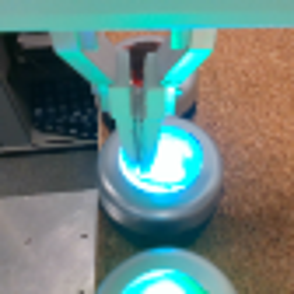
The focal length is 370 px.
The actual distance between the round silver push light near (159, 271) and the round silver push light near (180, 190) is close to 40 millimeters.
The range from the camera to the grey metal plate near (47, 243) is 635 millimeters.
